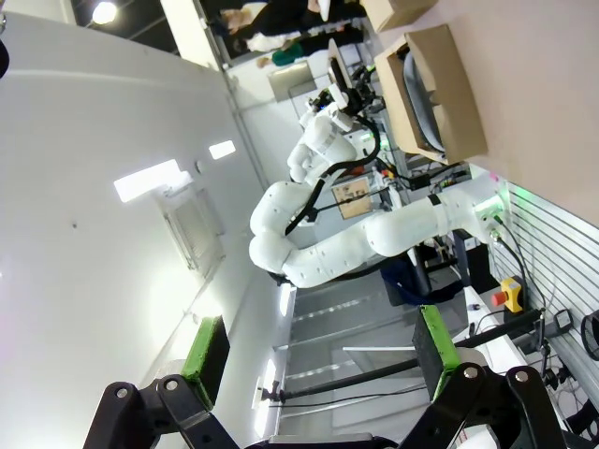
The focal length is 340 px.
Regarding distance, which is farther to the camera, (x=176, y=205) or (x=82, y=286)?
(x=176, y=205)

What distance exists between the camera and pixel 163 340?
7.156 ft

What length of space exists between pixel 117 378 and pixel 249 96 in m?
4.59

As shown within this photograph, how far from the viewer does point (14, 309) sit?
117.5cm

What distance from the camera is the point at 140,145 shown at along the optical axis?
2.57m

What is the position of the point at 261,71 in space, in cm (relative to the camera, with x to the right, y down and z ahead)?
(-60.1, -252.2, 494.2)

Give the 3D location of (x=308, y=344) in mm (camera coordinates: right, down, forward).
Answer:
(111, 1459, 4231)

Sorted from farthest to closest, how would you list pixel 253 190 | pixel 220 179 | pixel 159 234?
pixel 253 190 > pixel 220 179 > pixel 159 234

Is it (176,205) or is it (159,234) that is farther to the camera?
(176,205)

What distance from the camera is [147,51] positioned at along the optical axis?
9.743 ft

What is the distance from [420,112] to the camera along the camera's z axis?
556mm

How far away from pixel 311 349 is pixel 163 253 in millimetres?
2441

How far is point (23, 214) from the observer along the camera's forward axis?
1361 millimetres

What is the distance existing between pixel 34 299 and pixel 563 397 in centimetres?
207.4

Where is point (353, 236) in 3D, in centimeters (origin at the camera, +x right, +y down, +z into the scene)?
(14.2, 1.2, 89.6)

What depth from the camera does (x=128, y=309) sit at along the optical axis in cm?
196.6

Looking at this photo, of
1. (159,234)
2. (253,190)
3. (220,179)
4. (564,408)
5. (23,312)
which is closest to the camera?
(564,408)

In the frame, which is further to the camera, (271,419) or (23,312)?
(271,419)

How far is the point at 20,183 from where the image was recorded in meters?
1.36

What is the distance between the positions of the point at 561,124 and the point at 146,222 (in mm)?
2568

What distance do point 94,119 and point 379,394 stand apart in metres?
3.67

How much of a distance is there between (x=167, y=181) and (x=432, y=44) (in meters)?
2.73

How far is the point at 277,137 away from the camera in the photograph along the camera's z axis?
209.14 inches
